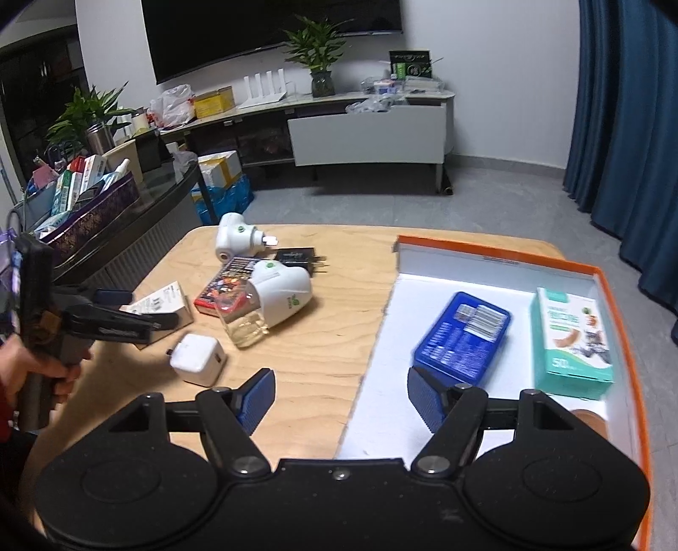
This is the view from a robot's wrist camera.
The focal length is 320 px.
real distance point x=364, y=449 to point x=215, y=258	334 mm
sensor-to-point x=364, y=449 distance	211 mm
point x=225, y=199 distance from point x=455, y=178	1107 mm
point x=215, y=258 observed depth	424 mm
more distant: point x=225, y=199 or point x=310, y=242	Point x=225, y=199
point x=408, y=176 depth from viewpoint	1481 mm
